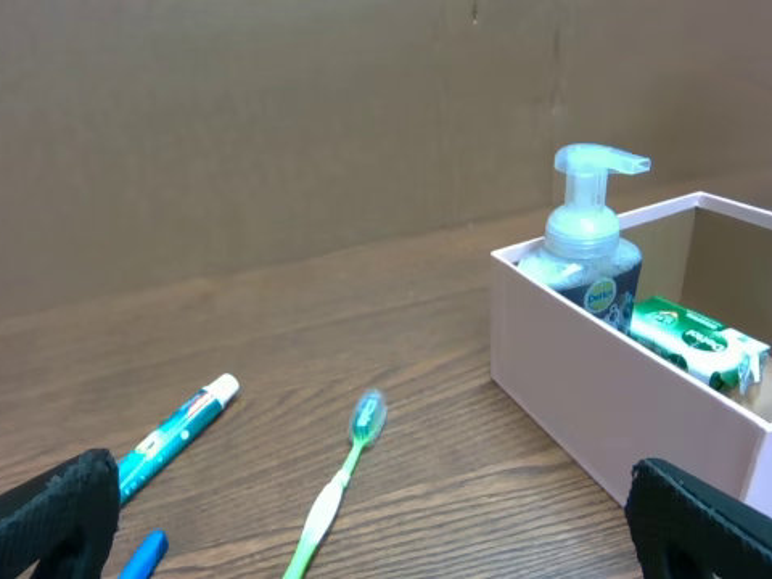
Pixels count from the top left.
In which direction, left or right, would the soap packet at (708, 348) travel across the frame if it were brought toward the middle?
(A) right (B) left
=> B
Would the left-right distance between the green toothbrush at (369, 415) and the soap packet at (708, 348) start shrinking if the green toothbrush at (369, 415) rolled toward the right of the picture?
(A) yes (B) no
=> A
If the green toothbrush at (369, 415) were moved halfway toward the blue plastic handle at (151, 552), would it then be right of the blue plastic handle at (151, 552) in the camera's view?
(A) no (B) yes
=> B
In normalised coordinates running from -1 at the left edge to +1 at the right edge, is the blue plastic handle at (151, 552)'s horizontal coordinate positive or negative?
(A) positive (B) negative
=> B
